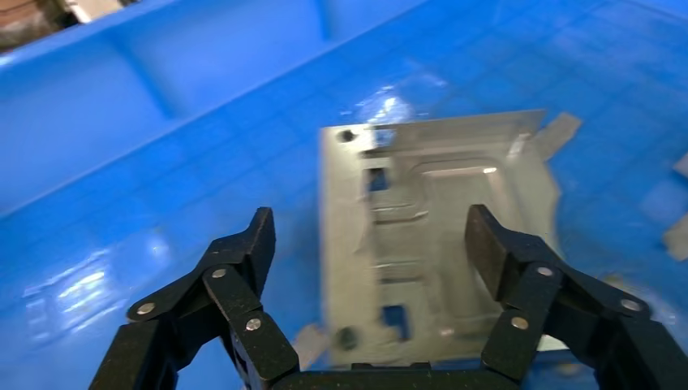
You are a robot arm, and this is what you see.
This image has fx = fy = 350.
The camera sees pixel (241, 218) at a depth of 252 mm.
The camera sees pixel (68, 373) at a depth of 203 mm.
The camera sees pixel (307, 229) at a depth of 240 mm.
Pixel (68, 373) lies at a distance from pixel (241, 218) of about 132 mm.
